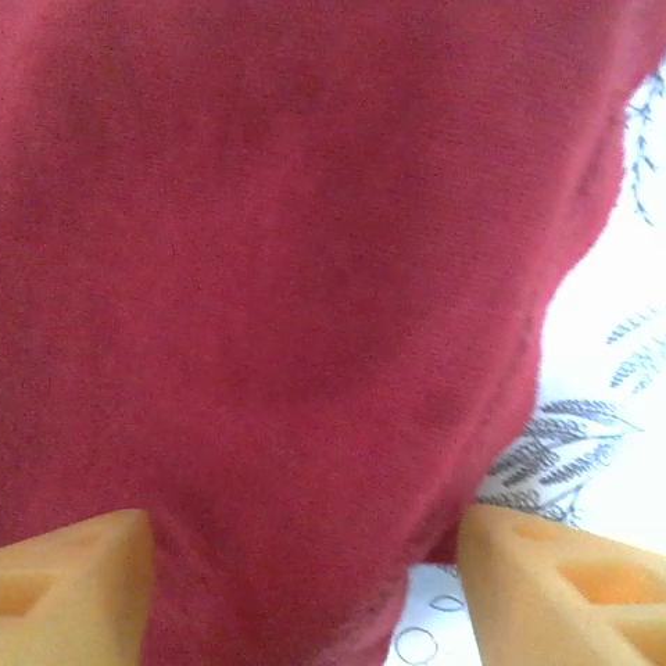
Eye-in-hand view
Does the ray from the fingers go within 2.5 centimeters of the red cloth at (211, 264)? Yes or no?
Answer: No.
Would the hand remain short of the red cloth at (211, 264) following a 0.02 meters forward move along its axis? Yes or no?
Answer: Yes.
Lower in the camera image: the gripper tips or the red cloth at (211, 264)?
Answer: The gripper tips.
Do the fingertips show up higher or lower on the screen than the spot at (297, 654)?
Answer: Higher.
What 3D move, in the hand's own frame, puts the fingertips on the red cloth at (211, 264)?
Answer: 1.8 centimeters left, 3.7 centimeters up, 3.4 centimeters forward.
